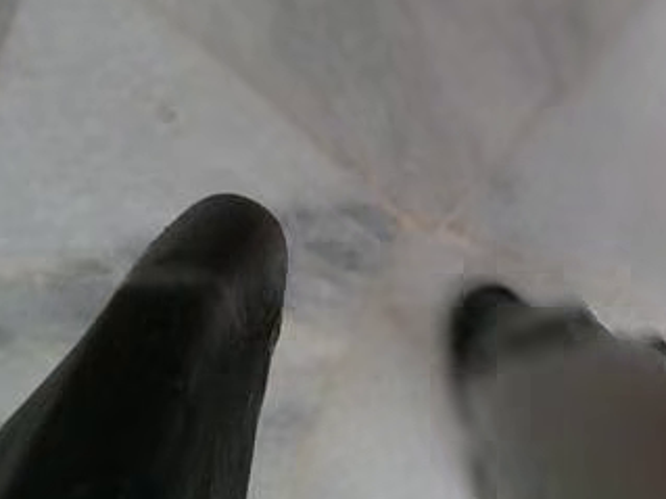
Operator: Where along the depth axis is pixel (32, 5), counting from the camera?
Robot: About 649 mm from the camera.
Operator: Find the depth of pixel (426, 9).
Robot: About 621 mm.
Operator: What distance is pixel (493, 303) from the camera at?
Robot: About 634 mm.
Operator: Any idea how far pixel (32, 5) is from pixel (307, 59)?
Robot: roughly 208 mm
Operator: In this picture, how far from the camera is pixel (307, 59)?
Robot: 632 mm from the camera.
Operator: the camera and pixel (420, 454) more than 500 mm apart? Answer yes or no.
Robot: Yes.
